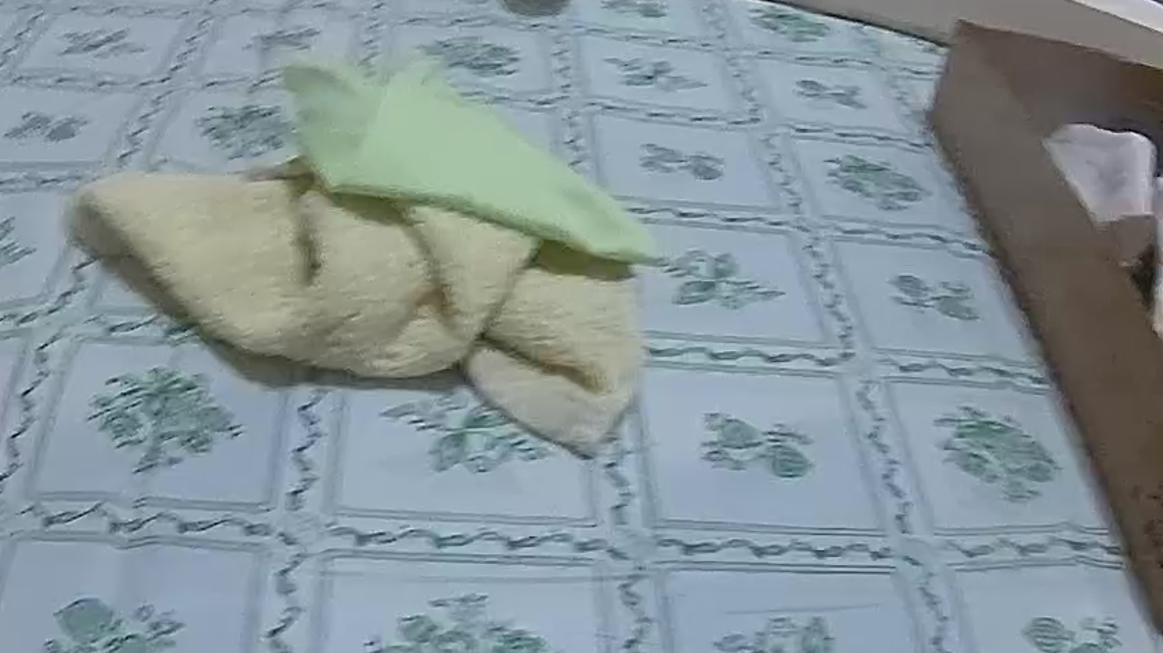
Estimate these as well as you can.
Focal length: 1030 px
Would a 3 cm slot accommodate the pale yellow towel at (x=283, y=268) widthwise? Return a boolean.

false

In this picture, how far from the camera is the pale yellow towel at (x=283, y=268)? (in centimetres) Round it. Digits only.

34

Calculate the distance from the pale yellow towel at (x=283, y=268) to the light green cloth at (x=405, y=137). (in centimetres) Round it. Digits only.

6

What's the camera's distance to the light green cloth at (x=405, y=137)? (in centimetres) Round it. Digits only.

34

